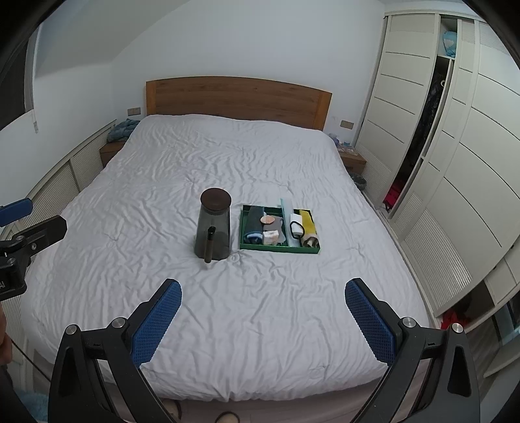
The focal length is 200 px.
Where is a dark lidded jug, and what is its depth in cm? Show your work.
Pixel: (214, 225)
Edges: (197, 225), (230, 225)
Size in the image = 230 - 197 = 33 px
True size ≈ 10.5 cm
Distance = focal length * true size / size in the image = 200 * 10.5 / 33 = 63.6 cm
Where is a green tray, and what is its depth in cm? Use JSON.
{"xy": [279, 247], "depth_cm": 75.4}
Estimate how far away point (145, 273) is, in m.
0.59
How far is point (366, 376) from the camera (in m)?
0.45
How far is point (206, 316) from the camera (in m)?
0.54
